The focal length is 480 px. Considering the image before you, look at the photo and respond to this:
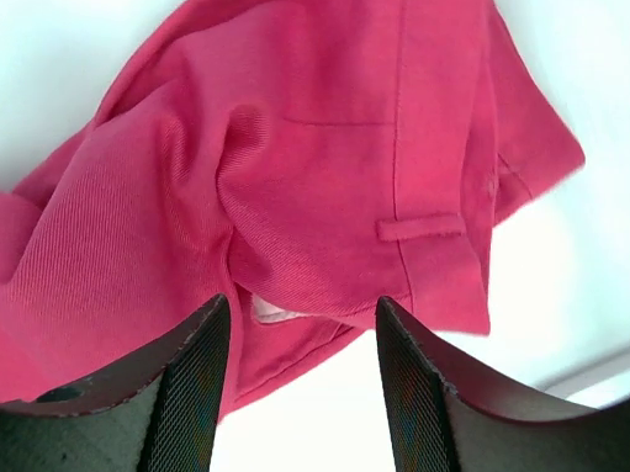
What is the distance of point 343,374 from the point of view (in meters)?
0.32

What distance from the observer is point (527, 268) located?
1.034 feet

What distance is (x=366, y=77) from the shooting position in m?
0.26

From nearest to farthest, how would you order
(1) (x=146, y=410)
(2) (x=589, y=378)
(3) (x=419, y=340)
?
(1) (x=146, y=410) → (3) (x=419, y=340) → (2) (x=589, y=378)

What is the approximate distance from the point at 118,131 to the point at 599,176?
0.28 meters

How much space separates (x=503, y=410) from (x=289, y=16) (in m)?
0.23

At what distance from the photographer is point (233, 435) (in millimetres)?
324

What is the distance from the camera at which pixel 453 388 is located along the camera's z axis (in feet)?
0.27

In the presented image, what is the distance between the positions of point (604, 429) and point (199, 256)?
0.24 m

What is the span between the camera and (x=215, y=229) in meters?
0.26

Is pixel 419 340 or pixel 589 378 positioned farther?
pixel 589 378

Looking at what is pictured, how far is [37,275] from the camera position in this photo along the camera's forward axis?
0.20m

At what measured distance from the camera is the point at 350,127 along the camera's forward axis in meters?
0.27

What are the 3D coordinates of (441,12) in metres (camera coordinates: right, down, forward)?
(0.066, -0.116, 0.254)

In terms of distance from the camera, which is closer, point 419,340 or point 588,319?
point 419,340

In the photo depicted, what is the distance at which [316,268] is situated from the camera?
0.25m

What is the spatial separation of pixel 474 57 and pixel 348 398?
224 millimetres

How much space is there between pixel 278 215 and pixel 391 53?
10.3 centimetres

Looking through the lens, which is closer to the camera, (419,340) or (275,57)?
(419,340)

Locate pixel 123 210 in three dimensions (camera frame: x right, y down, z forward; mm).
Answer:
(-89, -12, 224)

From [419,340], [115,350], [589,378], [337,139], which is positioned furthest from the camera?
[589,378]

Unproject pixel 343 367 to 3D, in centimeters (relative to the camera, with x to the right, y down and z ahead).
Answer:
(1.9, 8.8, 32.0)

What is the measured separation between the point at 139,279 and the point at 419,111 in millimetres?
167
